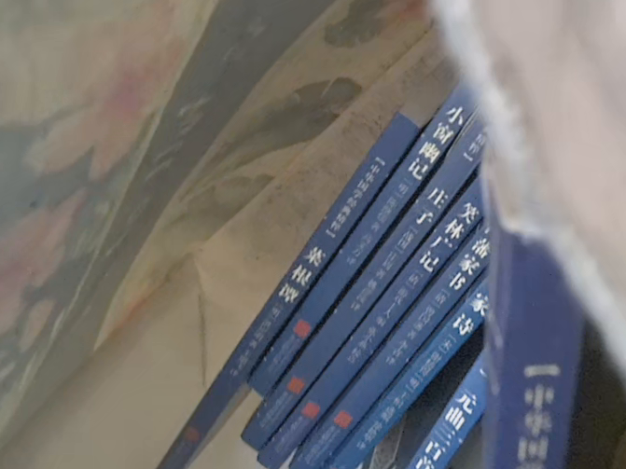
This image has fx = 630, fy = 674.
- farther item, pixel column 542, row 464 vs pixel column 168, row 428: Pixel column 168, row 428
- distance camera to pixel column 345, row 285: 236 mm
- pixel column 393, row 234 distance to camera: 218 mm
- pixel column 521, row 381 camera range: 70 mm
